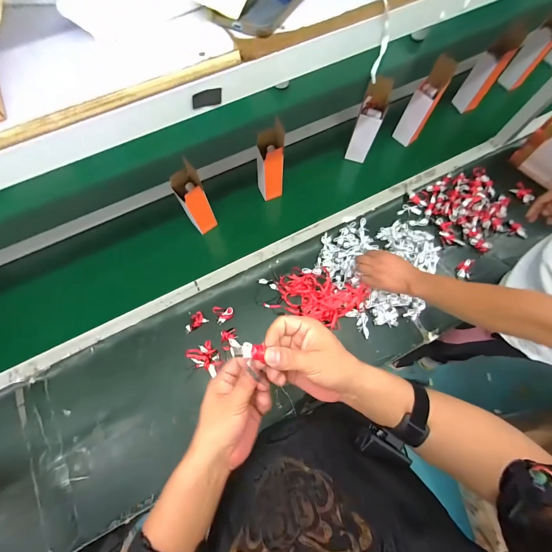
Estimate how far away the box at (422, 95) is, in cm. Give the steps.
Opposite edges: (450, 57), (399, 143)
Real size ≈ 30.9 cm
Size in the image = √((450 - 399)² + (143 - 57)²) = 100 px
Focal length ≈ 280 px
Depth = focal length · real size / size in the image = 280 · 30.9 / 100 = 86.5 cm
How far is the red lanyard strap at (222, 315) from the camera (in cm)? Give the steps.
Opposite edges: (212, 311), (234, 311)
Real size ≈ 5.8 cm
Size in the image = 234 - 212 = 22 px
Depth = focal length · real size / size in the image = 280 · 5.8 / 22 = 73.8 cm
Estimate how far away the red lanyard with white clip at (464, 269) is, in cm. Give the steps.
Opposite edges: (468, 258), (461, 279)
Real size ≈ 6.0 cm
Size in the image = √((468 - 461)² + (279 - 258)²) = 22 px
Depth = focal length · real size / size in the image = 280 · 6.0 / 22 = 76.4 cm
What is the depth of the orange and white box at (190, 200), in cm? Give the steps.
Opposite edges: (182, 158), (216, 226)
Real size ≈ 20.0 cm
Size in the image = √((216 - 182)² + (226 - 158)²) = 76 px
Depth = focal length · real size / size in the image = 280 · 20.0 / 76 = 73.7 cm
